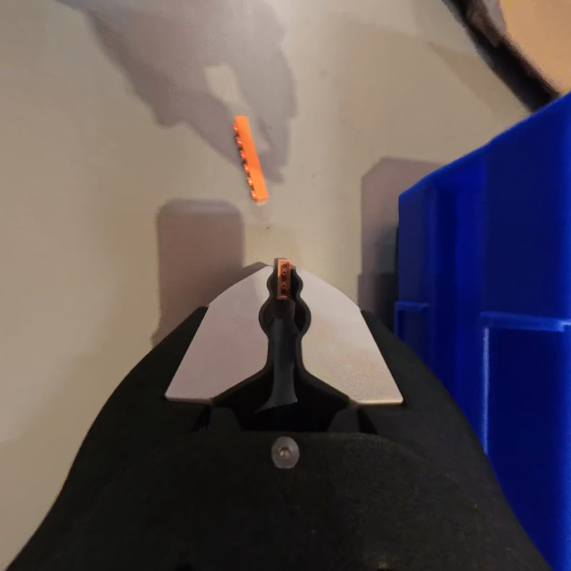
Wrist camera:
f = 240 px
The spot at [371, 397] sits 2.5 in from the camera.
In this image, the depth of the spot at [467, 340] is roughly 3.8 in.
A string stretched from the spot at [110, 279] to the spot at [467, 340] would measure 7.0 in.
The distance from the spot at [371, 397] to the spot at [200, 347] is 2.1 in.
